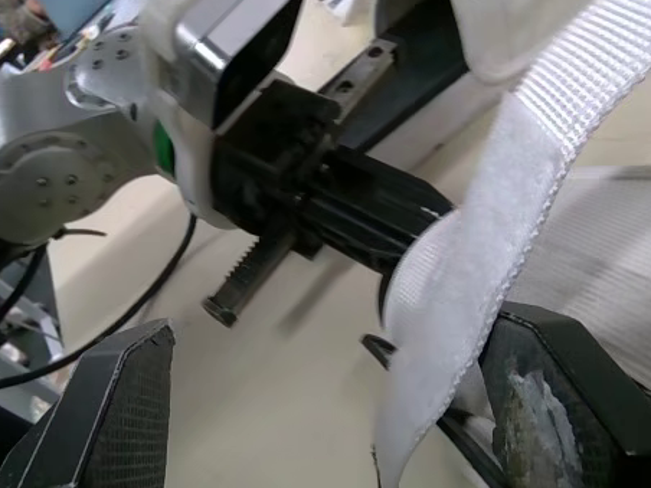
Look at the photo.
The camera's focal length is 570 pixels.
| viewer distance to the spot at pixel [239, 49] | 146 millimetres |
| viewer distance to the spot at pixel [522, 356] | 82 millimetres |
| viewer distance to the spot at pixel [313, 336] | 204 millimetres |
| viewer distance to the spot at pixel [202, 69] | 147 millimetres |
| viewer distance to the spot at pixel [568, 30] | 83 millimetres |
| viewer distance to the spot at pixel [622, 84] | 74 millimetres |
